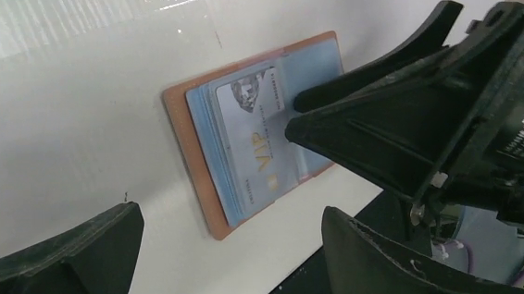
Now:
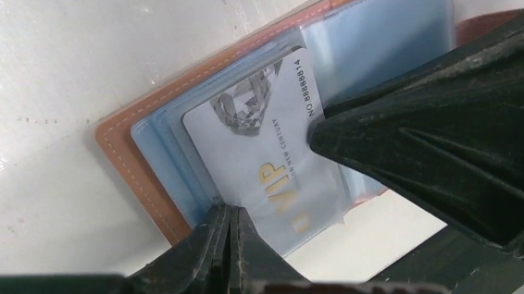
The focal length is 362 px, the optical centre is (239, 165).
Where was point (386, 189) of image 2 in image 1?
[320, 173]
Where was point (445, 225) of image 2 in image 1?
[357, 210]
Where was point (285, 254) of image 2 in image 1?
[261, 211]
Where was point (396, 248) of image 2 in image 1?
hidden
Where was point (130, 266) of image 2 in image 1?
[160, 217]
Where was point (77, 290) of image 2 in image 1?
on the gripper
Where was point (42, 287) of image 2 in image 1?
on the gripper
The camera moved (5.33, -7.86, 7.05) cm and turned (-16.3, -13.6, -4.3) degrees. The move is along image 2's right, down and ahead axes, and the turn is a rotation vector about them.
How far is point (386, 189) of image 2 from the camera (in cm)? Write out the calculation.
In image 1: (320, 173)
Lens distortion: small
Without the rotation = (320, 173) rotated by (16.3, 13.6, 4.3) degrees = (426, 74)
Shift in y = 74 - 189 = -115 px
Pixels from centre = 74 - 165 = -91 px
Depth = (focal length * move down - pixels from centre * move ahead) / shift = (362 * (-7.86) - (-91) * 7.05) / (-115) = (-2845.32 - (-641.55)) / (-115) = -2203.77 / (-115) = 19.2 cm
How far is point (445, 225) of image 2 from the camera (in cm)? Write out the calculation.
In image 1: (357, 210)
Lens distortion: small
Without the rotation = (357, 210) rotated by (16.3, 13.6, 4.3) degrees = (463, 118)
Shift in y = 118 - 225 = -107 px
Pixels from centre = 118 - 165 = -47 px
Depth = (focal length * move down - pixels from centre * move ahead) / shift = (362 * (-7.86) - (-47) * 7.05) / (-107) = (-2845.32 - (-331.35)) / (-107) = -2513.97 / (-107) = 23.5 cm
